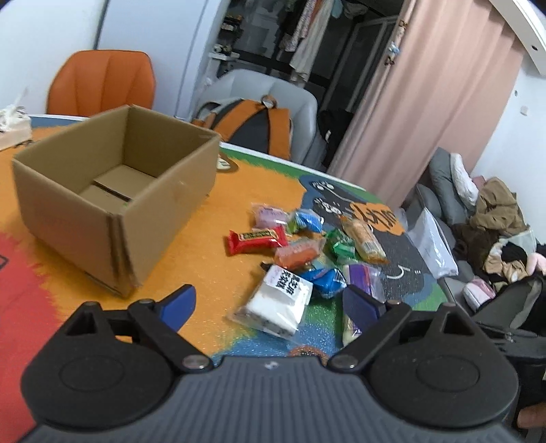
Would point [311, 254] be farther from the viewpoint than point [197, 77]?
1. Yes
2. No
2
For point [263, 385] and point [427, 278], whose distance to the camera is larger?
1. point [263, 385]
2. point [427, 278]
2
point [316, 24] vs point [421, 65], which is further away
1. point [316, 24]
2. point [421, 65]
1
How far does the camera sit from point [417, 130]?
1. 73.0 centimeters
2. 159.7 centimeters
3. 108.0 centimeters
2
